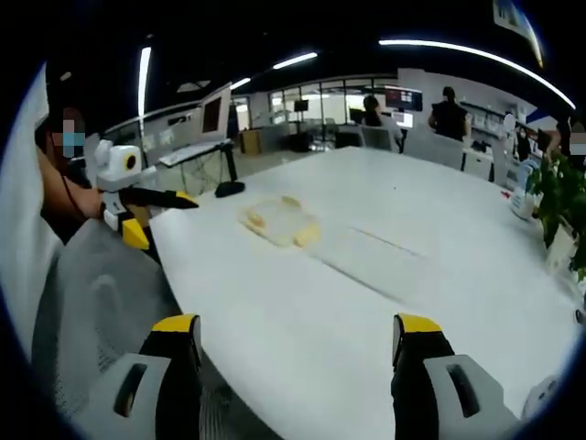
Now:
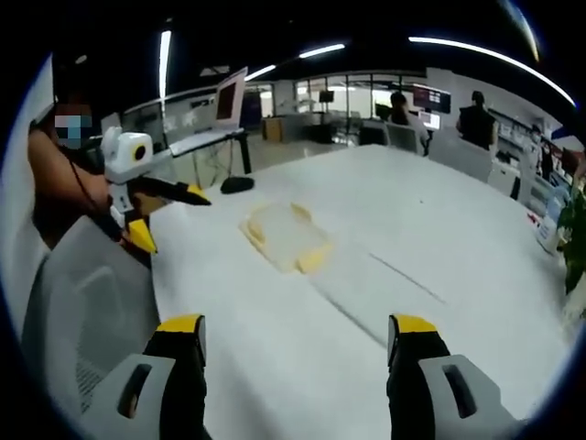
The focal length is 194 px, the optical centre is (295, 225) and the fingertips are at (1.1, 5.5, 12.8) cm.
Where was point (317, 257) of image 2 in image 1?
[311, 234]
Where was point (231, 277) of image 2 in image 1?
[237, 257]
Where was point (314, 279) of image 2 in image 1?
[311, 250]
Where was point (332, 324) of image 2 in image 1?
[332, 280]
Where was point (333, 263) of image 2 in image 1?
[325, 237]
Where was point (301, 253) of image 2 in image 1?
[297, 233]
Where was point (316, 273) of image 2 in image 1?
[312, 246]
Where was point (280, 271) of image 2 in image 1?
[280, 247]
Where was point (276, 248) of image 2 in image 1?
[275, 231]
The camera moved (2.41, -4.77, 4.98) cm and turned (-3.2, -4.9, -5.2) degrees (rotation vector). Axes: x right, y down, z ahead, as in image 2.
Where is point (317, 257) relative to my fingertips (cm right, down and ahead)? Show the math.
Same point in image 1: (311, 234)
Lens distortion: small
Corrected for the turn = (311, 234) rotated by (3.2, 4.9, 5.2) degrees = (327, 225)
Disparity in y = 225 - 257 = -32 px
Pixels from centre = 225 - 225 = 0 px
Depth = (focal length × move down - pixels from centre × move ahead) / disparity = (194 × (-4.77) - 0 × 4.98) / (-32) = (-925.38 - 0) / (-32) = -925.38 / (-32) = 28.9 cm
Right of the camera = (x - centre x) × depth / focal length = (317 - 295) × 28.9 / 194 = 3.3 cm
Down from the camera = (y - centre y) × depth / focal length = (257 - 225) × 28.9 / 194 = 4.8 cm
From the fingertips = (right, down, depth) - fingertips = (3.3, 4.8, 28.9) - (1.1, 5.5, 12.8) = (2.2, -0.7, 16.1) cm
Is that point where the fingertips would close? no
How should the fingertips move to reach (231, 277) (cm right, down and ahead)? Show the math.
Same point in image 1: (237, 257)
Lens distortion: small
Corrected for the turn = (237, 257) rotated by (3.2, 4.9, 5.2) degrees = (253, 241)
Disparity in y = 241 - 277 = -36 px
Pixels from centre = 241 - 225 = 16 px
Depth = (focal length × move down - pixels from centre × move ahead) / disparity = (194 × (-4.77) - 16 × 4.98) / (-36) = (-925.38 - 79.68) / (-36) = -1005.06 / (-36) = 27.9 cm
Right of the camera ≈ -9.9 cm
Down from the camera ≈ 7.9 cm
From the fingertips = (right, down, depth) - fingertips = (-9.9, 7.9, 27.9) - (1.1, 5.5, 12.8) = (-11.0, 2.4, 15.1) cm
Is that point where the fingertips would close? no
